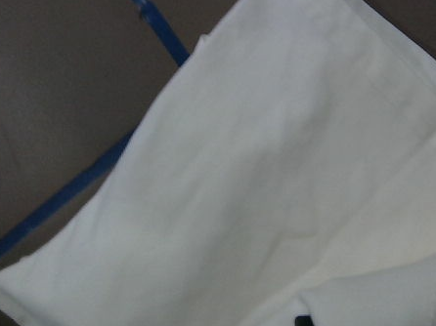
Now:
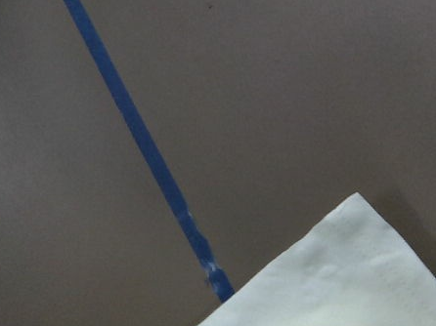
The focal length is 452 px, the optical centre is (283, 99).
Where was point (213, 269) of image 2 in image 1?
[144, 3]
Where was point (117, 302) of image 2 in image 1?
[67, 50]
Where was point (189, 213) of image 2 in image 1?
out of view
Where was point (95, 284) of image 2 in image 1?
[47, 40]
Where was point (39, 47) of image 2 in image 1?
out of view
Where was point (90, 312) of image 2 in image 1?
[46, 65]
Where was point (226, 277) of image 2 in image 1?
[155, 6]
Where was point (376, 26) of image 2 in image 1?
out of view
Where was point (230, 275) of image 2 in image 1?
[158, 4]
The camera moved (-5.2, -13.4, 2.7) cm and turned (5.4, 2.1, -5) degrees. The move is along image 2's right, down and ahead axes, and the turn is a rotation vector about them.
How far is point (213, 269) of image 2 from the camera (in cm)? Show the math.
Same point in image 1: (144, 3)
Lens distortion: small
Without the rotation = (144, 3) rotated by (-5.4, -2.1, 5) degrees = (135, 34)
Parallax in y = 34 − 269 = -235 px
Pixels from centre = 34 − 99 = -65 px
Depth = (focal length × move down − pixels from centre × move ahead) ÷ parallax = (452 × (-13.4) − (-65) × 2.7) ÷ (-235) = (-6056.8 − (-175.5)) ÷ (-235) = -5881.3 ÷ (-235) = 25.0 cm
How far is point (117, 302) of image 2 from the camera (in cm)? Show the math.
Same point in image 1: (67, 50)
Lens distortion: small
Without the rotation = (67, 50) rotated by (-5.4, -2.1, 5) degrees = (51, 73)
Parallax in y = 73 − 302 = -229 px
Pixels from centre = 73 − 99 = -26 px
Depth = (focal length × move down − pixels from centre × move ahead) ÷ parallax = (452 × (-13.4) − (-26) × 2.7) ÷ (-229) = (-6056.8 − (-70.2)) ÷ (-229) = -5986.6 ÷ (-229) = 26.1 cm
